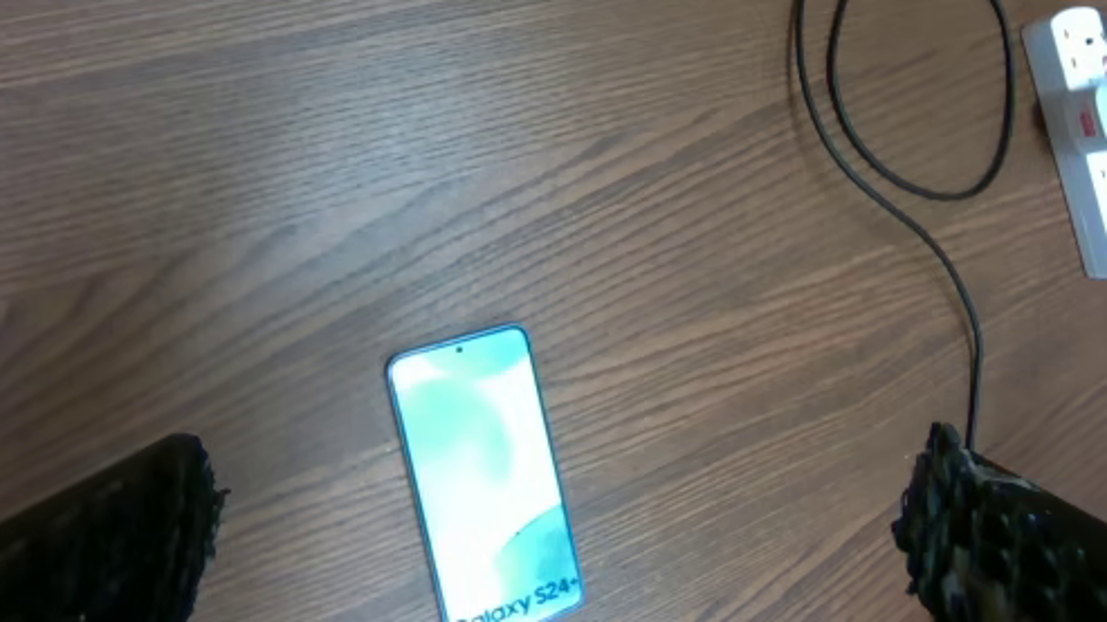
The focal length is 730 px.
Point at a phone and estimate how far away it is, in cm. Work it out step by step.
Location: (461, 382)
Edge pixels: (416, 497), (554, 466)
Span in pixels = sqrt((554 - 416)^2 + (497 - 466)^2) = 141 px
True span: about 7.3 cm
Distance from the camera = focal length * true span / span in pixels = 730 * 7.3 / 141 = 37.8 cm
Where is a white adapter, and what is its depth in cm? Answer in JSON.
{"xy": [1099, 115], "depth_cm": 50.5}
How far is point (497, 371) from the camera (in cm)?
38.4
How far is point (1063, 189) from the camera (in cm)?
56.2
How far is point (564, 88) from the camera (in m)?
0.415
